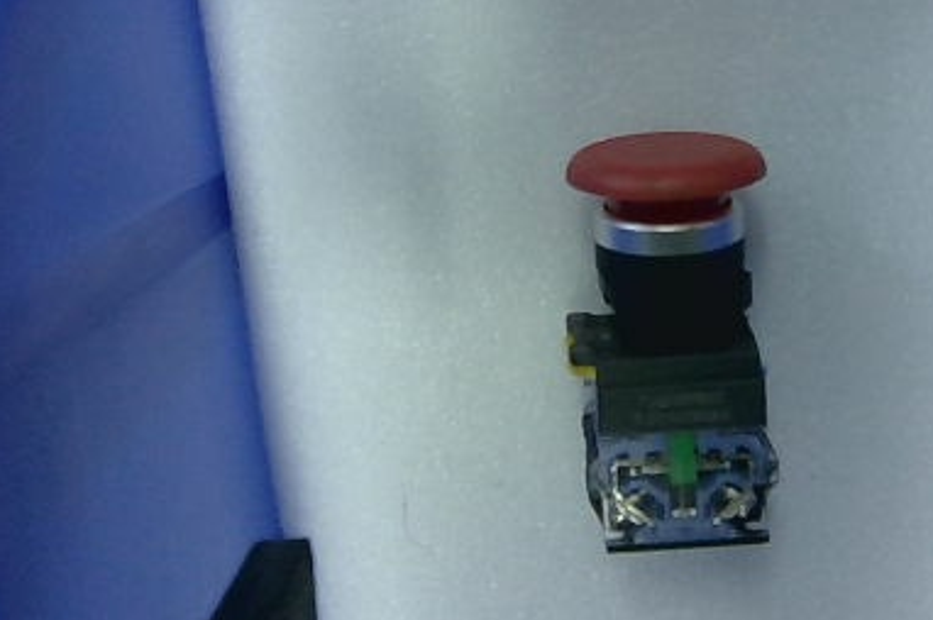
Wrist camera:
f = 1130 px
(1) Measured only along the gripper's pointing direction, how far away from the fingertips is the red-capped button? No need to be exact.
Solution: Around 51 mm
